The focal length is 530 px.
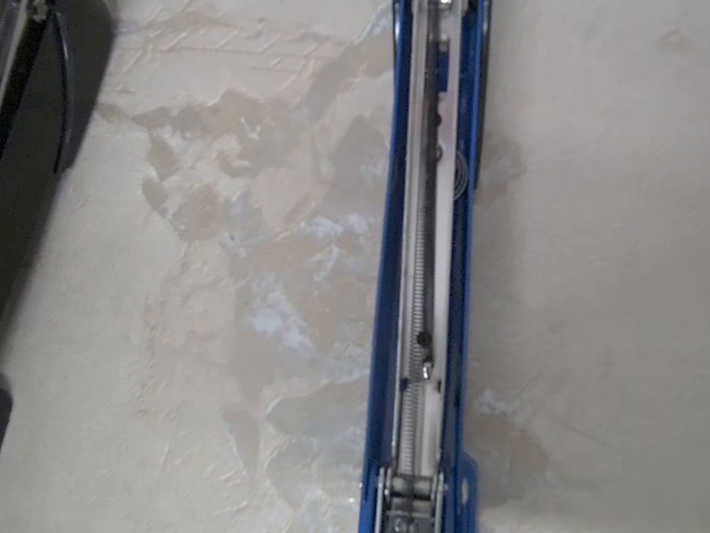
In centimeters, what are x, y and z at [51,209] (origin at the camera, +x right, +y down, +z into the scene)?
(-10.8, -1.8, 19.9)

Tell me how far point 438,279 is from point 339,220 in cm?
4.0

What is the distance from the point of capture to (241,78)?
7.58 inches

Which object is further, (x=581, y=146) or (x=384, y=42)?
(x=384, y=42)

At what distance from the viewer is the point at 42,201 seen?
201 mm

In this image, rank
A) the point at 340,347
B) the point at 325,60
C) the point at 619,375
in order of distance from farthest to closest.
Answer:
1. the point at 325,60
2. the point at 340,347
3. the point at 619,375

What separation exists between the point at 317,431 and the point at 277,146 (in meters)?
0.089

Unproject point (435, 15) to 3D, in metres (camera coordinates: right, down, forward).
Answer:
(0.025, -0.071, 0.167)

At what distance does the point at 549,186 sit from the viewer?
6.26 inches

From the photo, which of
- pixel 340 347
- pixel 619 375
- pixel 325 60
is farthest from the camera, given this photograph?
pixel 325 60

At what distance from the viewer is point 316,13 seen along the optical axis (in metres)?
0.191

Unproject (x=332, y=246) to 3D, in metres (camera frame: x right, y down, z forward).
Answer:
(-0.006, -0.005, 0.171)

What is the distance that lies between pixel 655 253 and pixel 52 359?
19.6 cm

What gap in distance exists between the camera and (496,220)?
16.0 centimetres

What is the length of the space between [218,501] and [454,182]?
11.5 cm

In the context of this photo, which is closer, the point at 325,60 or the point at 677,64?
the point at 677,64

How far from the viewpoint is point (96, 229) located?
0.633ft

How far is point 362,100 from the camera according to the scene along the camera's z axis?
180 mm

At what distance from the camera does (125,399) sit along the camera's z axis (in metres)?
0.176

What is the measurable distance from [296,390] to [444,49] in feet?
0.352

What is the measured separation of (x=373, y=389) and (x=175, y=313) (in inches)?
2.86

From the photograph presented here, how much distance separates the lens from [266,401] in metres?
0.165
